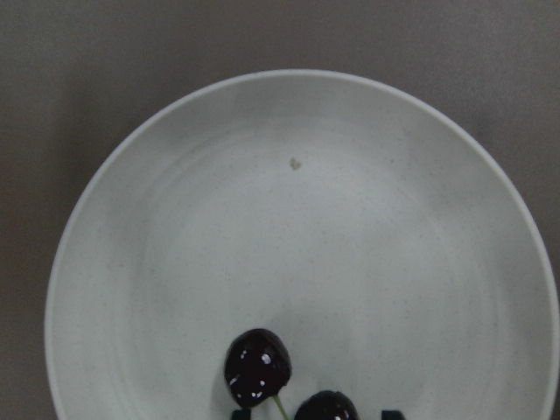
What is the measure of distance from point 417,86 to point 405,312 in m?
0.106

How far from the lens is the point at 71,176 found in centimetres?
20.9

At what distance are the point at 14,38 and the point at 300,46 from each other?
0.163 meters

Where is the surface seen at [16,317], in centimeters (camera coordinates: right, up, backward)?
(-13.1, -5.4, -20.0)

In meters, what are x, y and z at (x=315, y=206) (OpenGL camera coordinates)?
(0.016, 0.001, -0.186)

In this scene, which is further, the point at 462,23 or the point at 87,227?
the point at 462,23

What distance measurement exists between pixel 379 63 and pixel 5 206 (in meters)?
0.204

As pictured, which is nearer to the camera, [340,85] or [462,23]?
[340,85]

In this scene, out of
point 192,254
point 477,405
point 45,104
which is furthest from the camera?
point 45,104

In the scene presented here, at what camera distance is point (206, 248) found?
188 millimetres

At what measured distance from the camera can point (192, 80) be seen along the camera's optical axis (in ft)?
0.688

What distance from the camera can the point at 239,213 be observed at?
189mm

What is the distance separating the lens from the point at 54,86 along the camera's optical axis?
219 mm

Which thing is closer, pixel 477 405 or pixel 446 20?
pixel 477 405

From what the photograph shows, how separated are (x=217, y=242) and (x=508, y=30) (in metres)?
0.172

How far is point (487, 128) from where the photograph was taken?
0.613 feet

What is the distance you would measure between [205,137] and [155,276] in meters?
0.068

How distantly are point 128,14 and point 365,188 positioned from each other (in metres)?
0.161

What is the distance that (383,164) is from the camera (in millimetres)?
180

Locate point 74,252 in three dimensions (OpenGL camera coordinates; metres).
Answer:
(-0.088, -0.019, -0.172)

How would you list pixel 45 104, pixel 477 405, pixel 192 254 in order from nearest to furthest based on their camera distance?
pixel 477 405, pixel 192 254, pixel 45 104

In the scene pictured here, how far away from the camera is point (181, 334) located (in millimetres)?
182

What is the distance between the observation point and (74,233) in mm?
171
